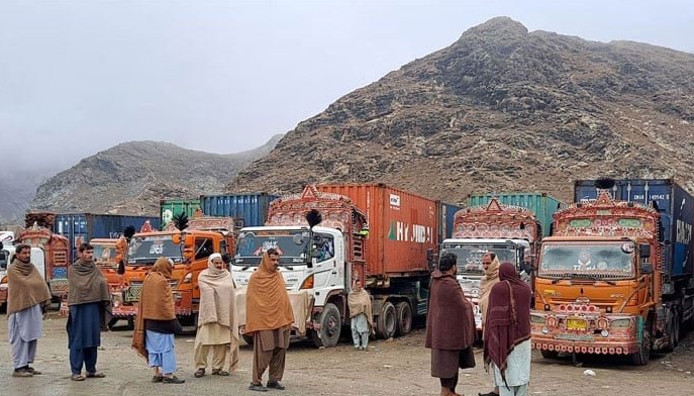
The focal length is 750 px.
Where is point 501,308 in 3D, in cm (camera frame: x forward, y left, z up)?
(707, -147, -105)

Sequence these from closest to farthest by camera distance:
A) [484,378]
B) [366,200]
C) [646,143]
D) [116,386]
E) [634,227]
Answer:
1. [116,386]
2. [484,378]
3. [634,227]
4. [366,200]
5. [646,143]

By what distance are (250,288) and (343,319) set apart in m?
6.14

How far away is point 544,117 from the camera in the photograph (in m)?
65.9

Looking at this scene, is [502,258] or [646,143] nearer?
[502,258]

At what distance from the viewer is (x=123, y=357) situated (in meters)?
11.9

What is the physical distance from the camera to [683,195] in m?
16.0

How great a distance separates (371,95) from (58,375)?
69.9 m

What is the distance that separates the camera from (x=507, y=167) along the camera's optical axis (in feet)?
183

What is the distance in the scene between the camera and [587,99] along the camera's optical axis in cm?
7007

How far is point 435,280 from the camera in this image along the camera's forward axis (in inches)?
313

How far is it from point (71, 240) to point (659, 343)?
20660mm

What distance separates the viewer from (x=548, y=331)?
11414mm

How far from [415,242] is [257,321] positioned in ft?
32.5

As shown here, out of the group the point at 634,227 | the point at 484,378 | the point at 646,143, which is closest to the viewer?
the point at 484,378

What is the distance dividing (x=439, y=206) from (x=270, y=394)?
12686 mm

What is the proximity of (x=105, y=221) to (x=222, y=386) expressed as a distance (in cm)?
2041

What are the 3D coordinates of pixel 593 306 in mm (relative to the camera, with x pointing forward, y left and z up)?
(11313, -3743, -1649)

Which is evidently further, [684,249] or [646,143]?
[646,143]

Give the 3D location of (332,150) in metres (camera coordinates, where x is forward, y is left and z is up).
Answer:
(68.08, 1.29, 4.38)

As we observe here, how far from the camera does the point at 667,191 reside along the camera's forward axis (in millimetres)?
14762

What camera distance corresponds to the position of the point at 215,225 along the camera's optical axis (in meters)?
17.5

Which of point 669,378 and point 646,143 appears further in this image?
point 646,143
